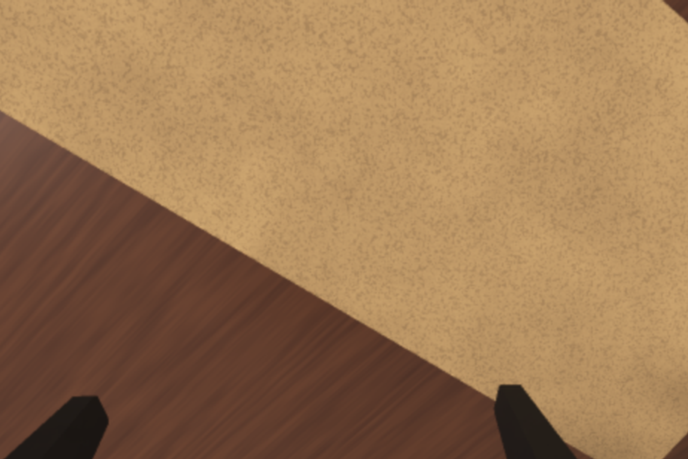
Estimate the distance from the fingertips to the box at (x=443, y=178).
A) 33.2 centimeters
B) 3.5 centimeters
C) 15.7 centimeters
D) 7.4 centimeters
D
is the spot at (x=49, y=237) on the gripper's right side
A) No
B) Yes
A
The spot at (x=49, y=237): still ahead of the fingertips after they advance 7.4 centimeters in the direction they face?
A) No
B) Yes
B
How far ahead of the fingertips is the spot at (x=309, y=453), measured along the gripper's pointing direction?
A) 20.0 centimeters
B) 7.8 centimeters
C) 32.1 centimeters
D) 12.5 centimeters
B
